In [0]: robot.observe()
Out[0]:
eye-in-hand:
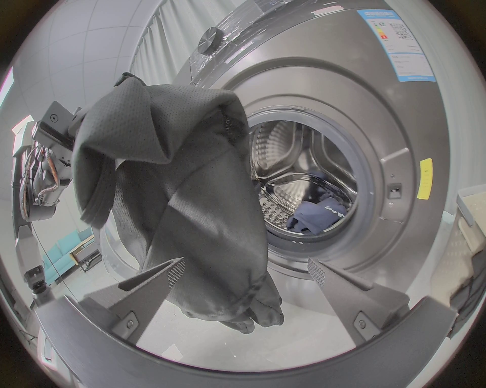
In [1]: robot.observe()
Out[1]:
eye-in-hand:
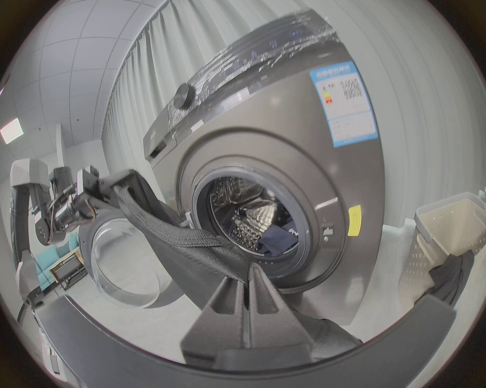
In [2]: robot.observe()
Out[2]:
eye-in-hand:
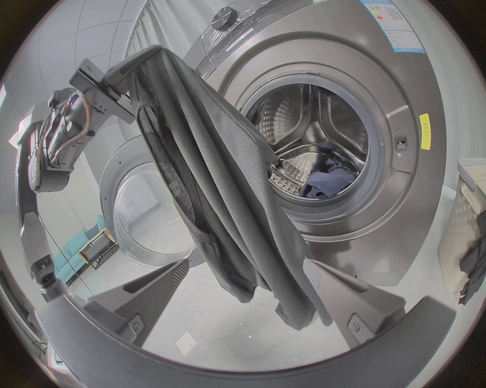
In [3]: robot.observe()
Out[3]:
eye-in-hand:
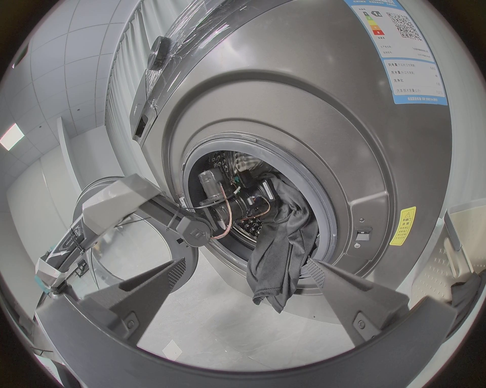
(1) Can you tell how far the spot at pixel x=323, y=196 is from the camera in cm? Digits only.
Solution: 12.8
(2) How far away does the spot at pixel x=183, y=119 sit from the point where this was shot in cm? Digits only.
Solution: 18.8
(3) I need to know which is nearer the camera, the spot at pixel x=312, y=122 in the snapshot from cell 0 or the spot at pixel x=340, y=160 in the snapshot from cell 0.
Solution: spot at pixel x=312, y=122 in the snapshot from cell 0
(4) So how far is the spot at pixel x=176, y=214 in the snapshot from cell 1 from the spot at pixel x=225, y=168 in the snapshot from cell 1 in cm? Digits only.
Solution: 25.4
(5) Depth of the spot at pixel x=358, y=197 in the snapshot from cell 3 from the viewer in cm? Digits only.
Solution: 11.0
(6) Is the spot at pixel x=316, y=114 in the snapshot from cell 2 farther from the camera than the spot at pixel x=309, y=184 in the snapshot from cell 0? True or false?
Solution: false
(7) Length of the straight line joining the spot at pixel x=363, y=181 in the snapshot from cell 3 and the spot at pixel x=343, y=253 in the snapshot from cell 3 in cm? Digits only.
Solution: 11.1
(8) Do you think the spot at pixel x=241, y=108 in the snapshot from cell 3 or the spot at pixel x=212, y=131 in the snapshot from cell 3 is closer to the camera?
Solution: spot at pixel x=241, y=108 in the snapshot from cell 3
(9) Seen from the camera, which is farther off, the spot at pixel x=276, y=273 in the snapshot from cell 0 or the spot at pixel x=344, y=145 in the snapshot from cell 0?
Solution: spot at pixel x=276, y=273 in the snapshot from cell 0
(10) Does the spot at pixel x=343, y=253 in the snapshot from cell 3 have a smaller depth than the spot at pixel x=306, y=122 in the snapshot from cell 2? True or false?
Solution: true
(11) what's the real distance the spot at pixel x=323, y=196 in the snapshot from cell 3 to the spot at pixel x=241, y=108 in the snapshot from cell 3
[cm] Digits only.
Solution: 13.2
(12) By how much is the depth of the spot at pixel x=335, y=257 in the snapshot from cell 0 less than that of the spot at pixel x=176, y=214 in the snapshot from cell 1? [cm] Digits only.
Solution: 17.8
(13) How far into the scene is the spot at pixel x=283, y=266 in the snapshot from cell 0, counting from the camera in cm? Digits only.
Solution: 33.5
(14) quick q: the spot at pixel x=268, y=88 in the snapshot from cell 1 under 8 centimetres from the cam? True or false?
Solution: false
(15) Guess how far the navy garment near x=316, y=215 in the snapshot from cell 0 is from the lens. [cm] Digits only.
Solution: 35.2
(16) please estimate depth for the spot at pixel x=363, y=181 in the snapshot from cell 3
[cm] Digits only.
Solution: 10.0
